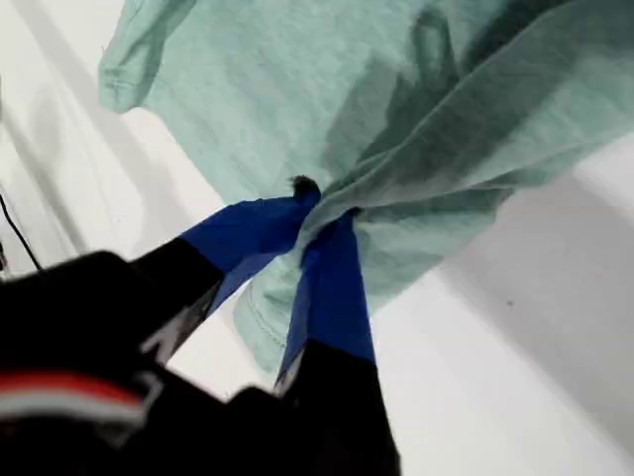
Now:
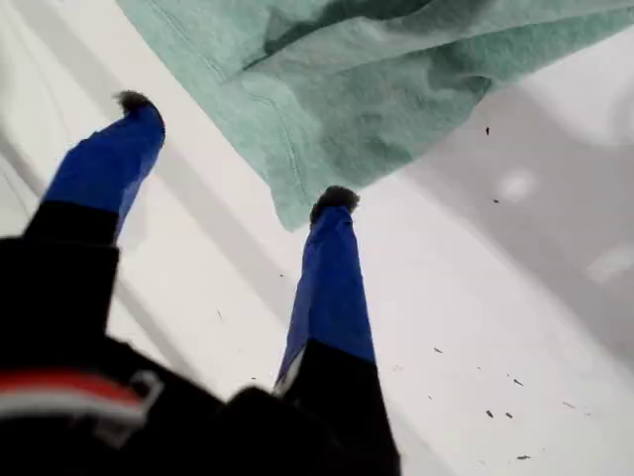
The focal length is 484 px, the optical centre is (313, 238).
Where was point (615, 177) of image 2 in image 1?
out of view
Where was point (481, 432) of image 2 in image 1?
out of view
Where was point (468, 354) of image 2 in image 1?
out of view
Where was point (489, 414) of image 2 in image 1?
out of view
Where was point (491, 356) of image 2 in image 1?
out of view
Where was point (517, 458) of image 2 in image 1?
out of view
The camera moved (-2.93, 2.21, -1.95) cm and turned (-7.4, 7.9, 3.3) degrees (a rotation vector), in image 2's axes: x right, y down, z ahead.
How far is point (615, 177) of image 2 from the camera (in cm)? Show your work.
Match in image 1: out of view, so can't triangulate
Depth by eye ≈ 14.5 cm
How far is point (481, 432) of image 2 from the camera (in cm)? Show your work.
Match in image 1: out of view, so can't triangulate
Depth by eye ≈ 22.9 cm
